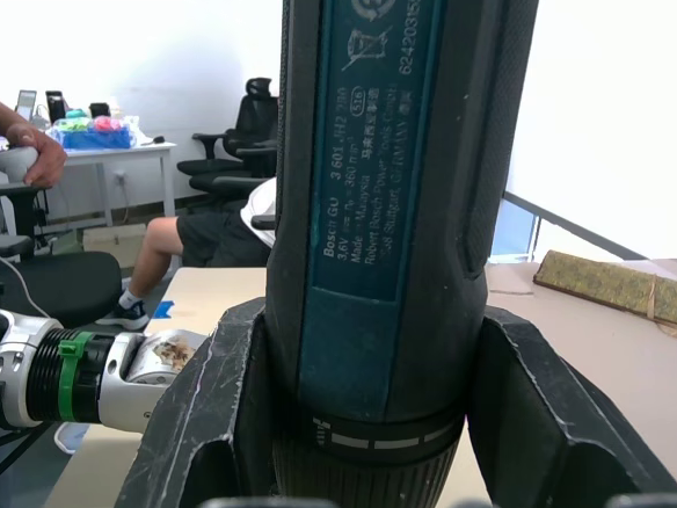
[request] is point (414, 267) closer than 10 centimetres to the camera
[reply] yep
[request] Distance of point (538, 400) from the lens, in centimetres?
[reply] 6.2 centimetres or so.
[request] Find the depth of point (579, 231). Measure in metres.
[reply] Close to 1.050 metres.
